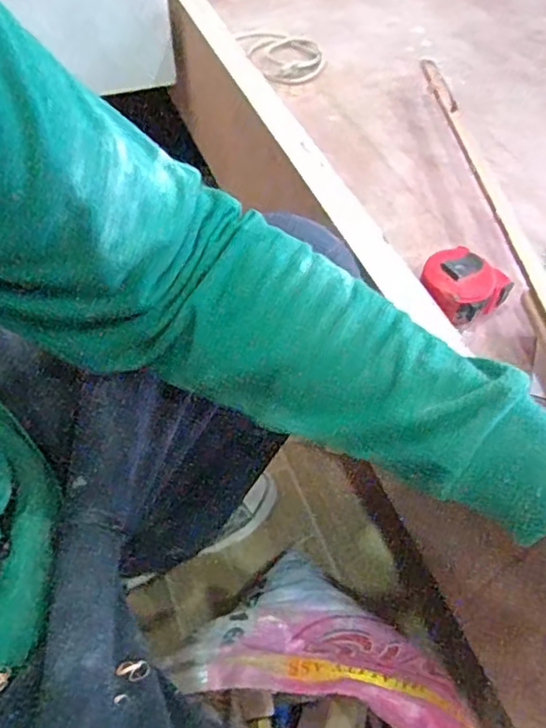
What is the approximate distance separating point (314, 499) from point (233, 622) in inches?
8.77

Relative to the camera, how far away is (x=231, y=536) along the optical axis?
0.729 metres

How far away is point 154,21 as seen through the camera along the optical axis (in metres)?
0.833

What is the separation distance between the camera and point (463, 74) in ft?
2.626

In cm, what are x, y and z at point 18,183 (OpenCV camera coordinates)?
(-10.7, -7.5, 25.0)

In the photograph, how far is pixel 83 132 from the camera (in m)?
0.263

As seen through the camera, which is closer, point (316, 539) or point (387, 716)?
point (387, 716)

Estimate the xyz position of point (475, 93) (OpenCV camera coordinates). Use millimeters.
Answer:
(274, -363, 794)

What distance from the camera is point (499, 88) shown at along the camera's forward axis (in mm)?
785

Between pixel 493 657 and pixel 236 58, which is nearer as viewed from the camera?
pixel 493 657

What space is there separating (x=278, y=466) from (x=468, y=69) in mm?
603

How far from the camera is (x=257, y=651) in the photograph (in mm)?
497

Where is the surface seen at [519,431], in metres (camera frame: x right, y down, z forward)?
(0.114, 0.032, 0.261)

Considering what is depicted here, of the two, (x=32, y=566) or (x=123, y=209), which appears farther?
(x=32, y=566)

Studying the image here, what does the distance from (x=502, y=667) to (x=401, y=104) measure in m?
0.646

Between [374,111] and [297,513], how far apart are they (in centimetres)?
53.9

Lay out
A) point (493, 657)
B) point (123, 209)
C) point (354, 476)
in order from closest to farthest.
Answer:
point (123, 209) → point (493, 657) → point (354, 476)

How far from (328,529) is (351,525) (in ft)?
0.105

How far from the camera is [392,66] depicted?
80.6cm

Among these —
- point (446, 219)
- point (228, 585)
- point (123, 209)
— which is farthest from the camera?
point (228, 585)

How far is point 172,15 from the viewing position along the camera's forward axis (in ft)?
2.707

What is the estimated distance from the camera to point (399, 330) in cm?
29.7

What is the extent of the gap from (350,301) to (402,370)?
0.049m
